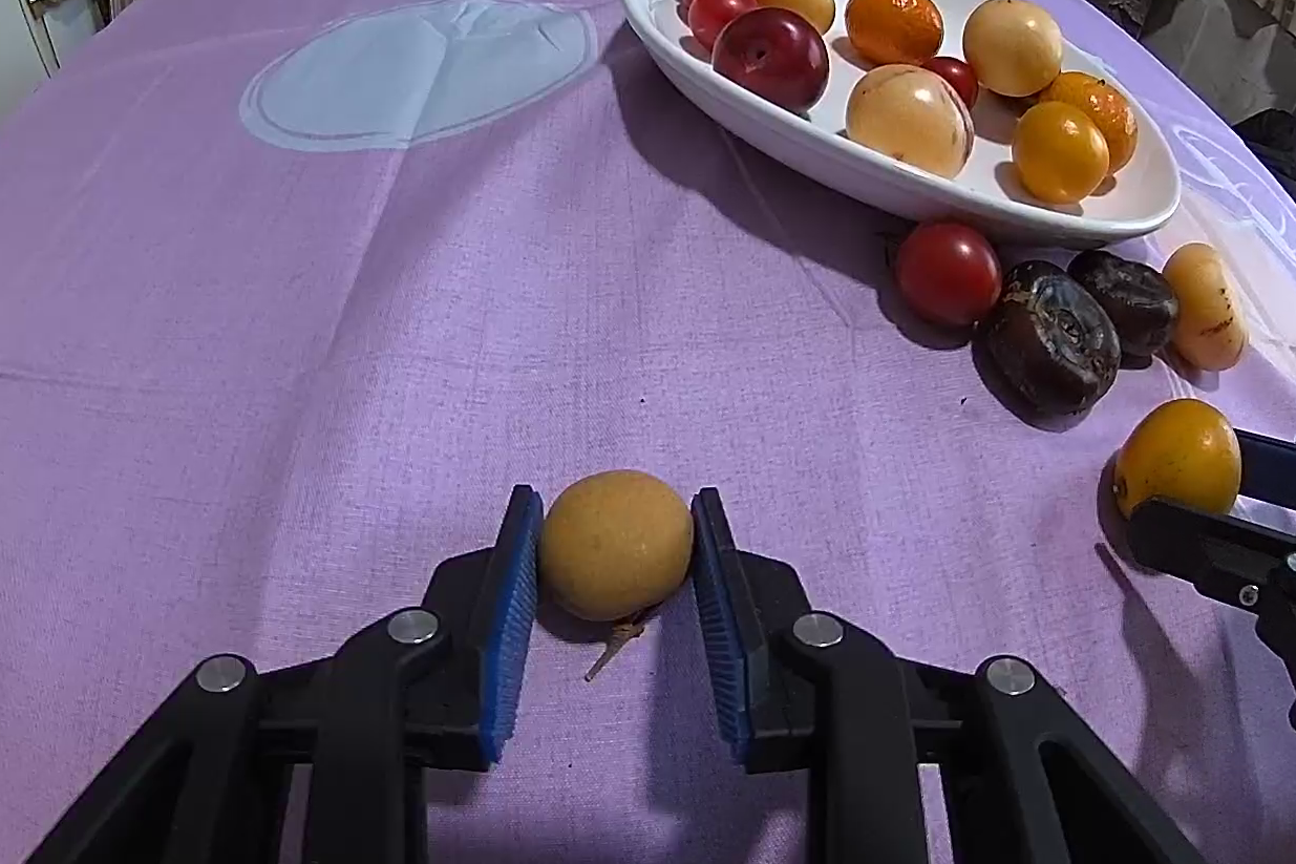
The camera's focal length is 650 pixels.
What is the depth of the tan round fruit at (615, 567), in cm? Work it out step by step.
Real size: about 2.6 cm
Edge pixels: (553, 503), (655, 608)
Size in pixels = sqrt((655 - 553)^2 + (608 - 503)^2) = 146 px
Distance from the camera = focal length * real size / size in pixels = 650 * 2.6 / 146 = 11.6 cm
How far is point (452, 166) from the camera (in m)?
0.21
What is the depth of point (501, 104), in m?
0.24
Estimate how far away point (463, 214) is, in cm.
19.5
